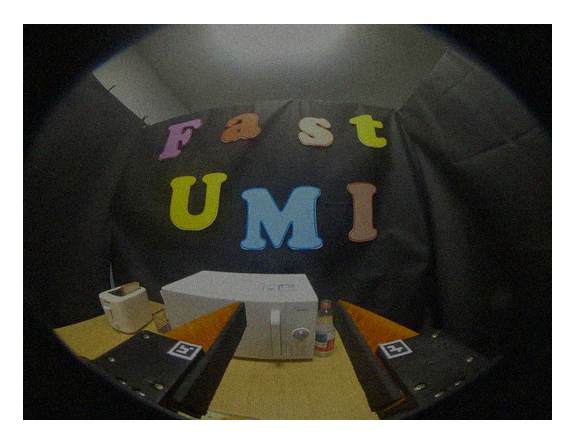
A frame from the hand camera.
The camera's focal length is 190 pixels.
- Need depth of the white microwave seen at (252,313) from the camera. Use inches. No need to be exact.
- About 14 inches.
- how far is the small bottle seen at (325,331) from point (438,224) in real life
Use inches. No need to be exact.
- About 27 inches.
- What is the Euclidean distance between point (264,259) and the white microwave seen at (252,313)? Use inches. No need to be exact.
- About 16 inches.
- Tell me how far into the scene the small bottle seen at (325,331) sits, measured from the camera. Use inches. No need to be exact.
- About 15 inches.
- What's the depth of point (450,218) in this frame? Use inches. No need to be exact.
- About 23 inches.
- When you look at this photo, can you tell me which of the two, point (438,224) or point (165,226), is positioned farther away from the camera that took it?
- Point (165,226).
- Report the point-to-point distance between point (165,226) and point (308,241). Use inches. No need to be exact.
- About 27 inches.
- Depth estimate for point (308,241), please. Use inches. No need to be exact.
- About 31 inches.
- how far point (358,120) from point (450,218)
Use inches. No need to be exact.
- About 29 inches.
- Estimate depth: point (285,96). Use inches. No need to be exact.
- About 59 inches.
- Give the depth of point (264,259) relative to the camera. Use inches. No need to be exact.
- About 31 inches.
